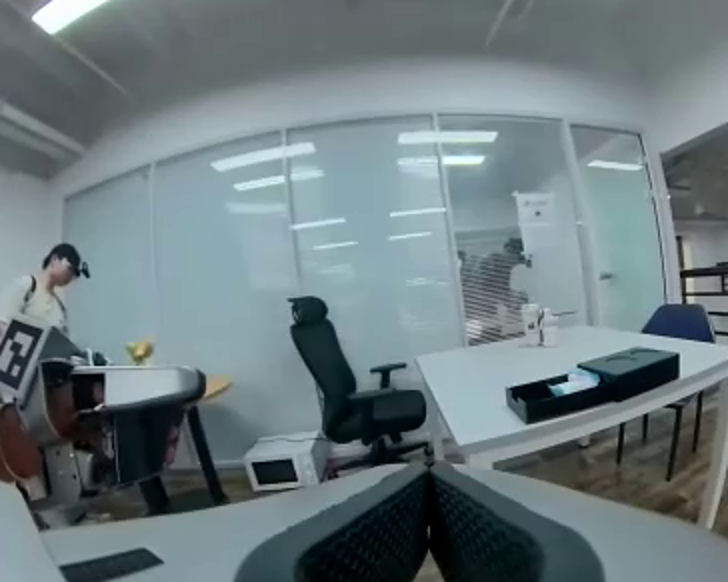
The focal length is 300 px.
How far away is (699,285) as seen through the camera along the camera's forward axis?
8.853 feet

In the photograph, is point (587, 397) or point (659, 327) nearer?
point (587, 397)

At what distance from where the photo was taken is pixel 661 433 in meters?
1.18

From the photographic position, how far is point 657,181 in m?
1.88

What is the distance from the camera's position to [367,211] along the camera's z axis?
2.05 meters

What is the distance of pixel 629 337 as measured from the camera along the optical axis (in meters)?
0.98

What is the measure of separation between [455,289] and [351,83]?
173.0 cm

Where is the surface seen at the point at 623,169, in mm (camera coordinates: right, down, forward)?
(2205, -1137, 1968)

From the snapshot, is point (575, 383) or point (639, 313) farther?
point (639, 313)

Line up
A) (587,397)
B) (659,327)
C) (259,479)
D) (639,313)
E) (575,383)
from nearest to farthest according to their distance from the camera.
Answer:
1. (587,397)
2. (575,383)
3. (659,327)
4. (259,479)
5. (639,313)

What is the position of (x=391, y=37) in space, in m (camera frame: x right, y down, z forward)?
(0.130, -2.053, 2.072)

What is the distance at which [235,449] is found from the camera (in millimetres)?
2036

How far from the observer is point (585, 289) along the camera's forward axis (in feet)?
6.42

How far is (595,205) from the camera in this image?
1.98 metres

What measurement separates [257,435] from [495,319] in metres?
1.89

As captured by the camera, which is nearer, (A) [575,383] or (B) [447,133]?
(A) [575,383]

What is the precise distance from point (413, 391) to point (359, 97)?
2114mm

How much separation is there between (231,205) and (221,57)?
4.491 feet

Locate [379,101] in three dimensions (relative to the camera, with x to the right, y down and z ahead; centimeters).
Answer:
(6.7, -140.5, 206.7)

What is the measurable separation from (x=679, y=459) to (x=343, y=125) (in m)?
2.98

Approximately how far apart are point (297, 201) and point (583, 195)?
7.102 ft

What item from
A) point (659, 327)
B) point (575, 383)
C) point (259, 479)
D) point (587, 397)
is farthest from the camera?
point (259, 479)

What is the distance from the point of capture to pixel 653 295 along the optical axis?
1.90 metres
